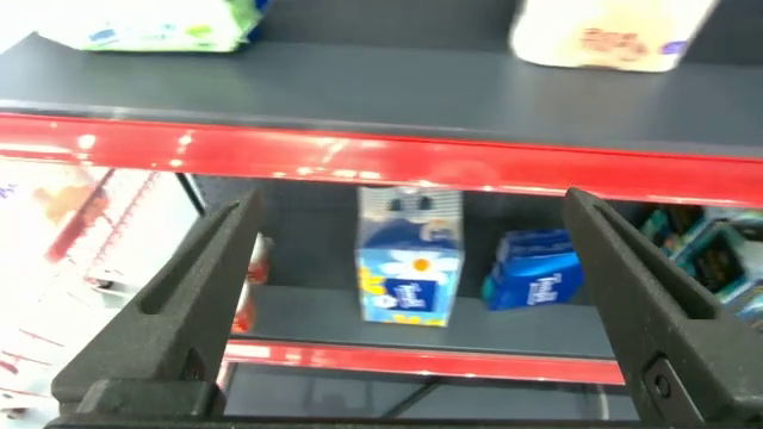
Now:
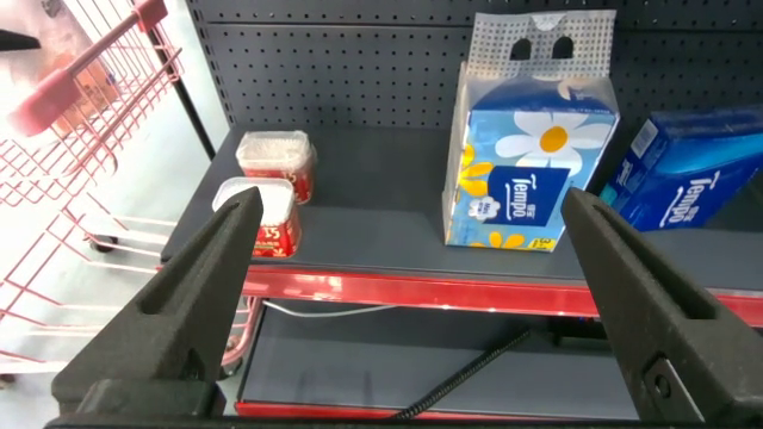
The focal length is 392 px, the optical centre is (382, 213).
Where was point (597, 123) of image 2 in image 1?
[449, 257]
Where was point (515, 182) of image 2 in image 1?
[403, 287]
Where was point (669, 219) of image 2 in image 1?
[535, 300]
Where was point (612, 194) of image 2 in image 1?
[491, 284]
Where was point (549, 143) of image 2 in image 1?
[418, 267]
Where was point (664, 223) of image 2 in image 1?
[533, 302]
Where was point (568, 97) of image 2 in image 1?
[428, 238]
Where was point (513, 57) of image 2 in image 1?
[390, 209]
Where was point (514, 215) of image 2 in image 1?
[409, 305]
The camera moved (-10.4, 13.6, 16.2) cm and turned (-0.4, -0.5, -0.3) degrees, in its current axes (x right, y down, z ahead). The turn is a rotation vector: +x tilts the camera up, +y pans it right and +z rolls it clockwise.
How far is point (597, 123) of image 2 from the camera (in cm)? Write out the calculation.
Match in image 1: (449, 257)
Lens distortion: small
Without the rotation = (449, 257) rotated by (0.4, 0.5, 0.3) degrees = (452, 255)
Disparity in x = 452 − 597 = -145 px
Pixels from centre = 452 − 382 = 70 px
Depth = (focal length × move right − pixels from centre × move ahead) / disparity = (392 × (-10.4) − 70 × 16.2) / (-145) = (-4076.8 − 1134) / (-145) = -5210.8 / (-145) = 35.9 cm
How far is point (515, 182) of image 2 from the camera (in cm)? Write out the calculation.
Match in image 1: (403, 287)
Lens distortion: small
Without the rotation = (403, 287) rotated by (0.4, 0.5, 0.3) degrees = (406, 284)
Disparity in x = 406 − 515 = -109 px
Pixels from centre = 406 − 382 = 24 px
Depth = (focal length × move right − pixels from centre × move ahead) / disparity = (392 × (-10.4) − 24 × 16.2) / (-109) = (-4076.8 − 388.8) / (-109) = -4465.6 / (-109) = 41.0 cm
